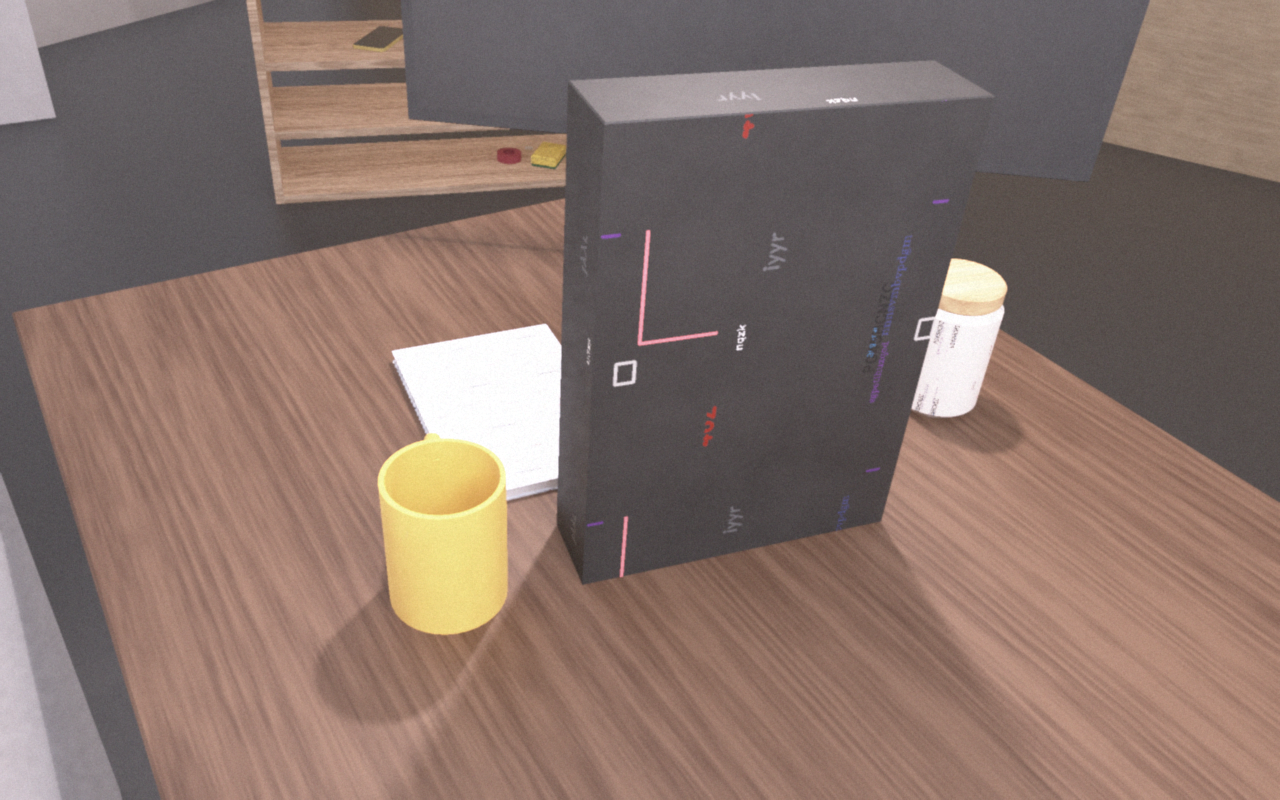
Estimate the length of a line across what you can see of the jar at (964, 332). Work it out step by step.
Actual span ≈ 11.4 cm
Edges: (942, 417), (982, 266)
Apparent span = √((982 - 942)² + (417 - 266)²) = 156 px
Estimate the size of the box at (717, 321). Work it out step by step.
Actual span ≈ 21.4 cm
Edges: (562, 317), (932, 327)
Apparent span = √((932 - 562)² + (327 - 317)²) = 370 px
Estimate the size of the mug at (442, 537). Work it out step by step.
Actual span ≈ 11.0 cm
Edges: (441, 438), (444, 633)
Apparent span = √((444 - 441)² + (633 - 438)²) = 195 px
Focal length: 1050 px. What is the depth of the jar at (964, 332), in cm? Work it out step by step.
Depth = focal length × actual span / apparent span = 1050 × 11.4 / 156 = 76.7 cm
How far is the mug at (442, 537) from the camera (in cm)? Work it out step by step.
Depth = focal length × actual span / apparent span = 1050 × 11.0 / 195 = 59.2 cm
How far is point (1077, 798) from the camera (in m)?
0.53
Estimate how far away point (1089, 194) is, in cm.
271.6
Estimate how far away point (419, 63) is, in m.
0.88
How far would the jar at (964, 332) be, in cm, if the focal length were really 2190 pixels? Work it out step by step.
Depth = focal length × actual span / apparent span = 2190 × 11.4 / 156 = 160.0 cm
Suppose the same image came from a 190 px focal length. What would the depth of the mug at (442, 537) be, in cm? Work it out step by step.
Depth = focal length × actual span / apparent span = 190 × 11.0 / 195 = 10.7 cm
